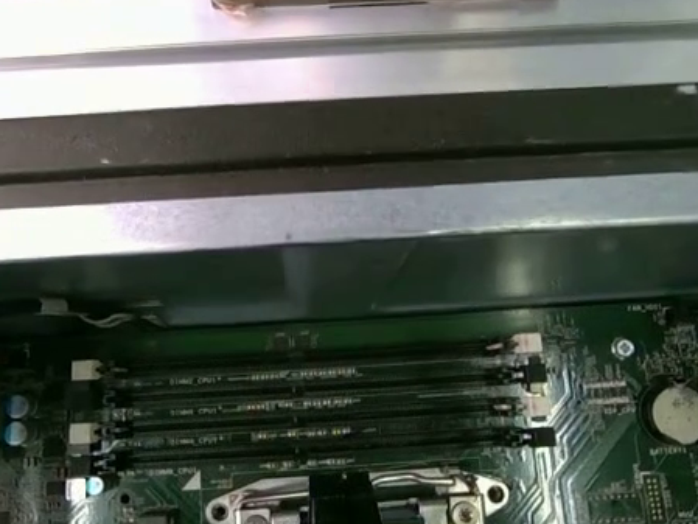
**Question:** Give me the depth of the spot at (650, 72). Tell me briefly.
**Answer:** 28 cm, roughly.

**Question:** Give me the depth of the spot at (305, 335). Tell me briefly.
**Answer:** 22 cm, roughly.

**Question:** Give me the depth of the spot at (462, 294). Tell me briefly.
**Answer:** 20 cm, roughly.

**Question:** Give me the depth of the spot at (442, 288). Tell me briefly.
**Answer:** 18 cm, roughly.

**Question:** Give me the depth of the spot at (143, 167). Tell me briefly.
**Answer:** 7 cm, roughly.

